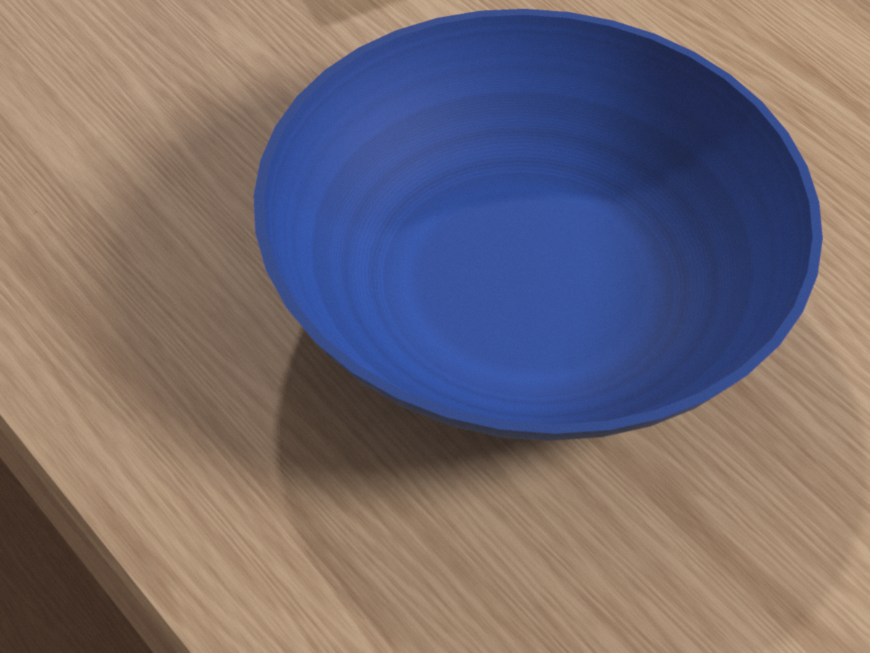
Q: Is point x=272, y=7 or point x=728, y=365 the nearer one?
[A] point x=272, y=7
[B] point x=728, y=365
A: [B]
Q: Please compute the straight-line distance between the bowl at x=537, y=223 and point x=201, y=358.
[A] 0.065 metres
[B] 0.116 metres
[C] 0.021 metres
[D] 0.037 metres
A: [B]
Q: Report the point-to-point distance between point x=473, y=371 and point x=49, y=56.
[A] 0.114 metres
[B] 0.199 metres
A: [B]
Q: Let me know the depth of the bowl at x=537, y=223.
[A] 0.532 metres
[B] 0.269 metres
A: [A]
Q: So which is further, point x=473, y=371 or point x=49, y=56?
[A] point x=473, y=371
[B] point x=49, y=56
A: [B]
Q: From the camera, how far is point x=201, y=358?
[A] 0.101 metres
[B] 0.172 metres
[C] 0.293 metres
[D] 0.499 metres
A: [D]
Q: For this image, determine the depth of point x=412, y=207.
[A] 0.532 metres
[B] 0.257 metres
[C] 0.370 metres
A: [A]
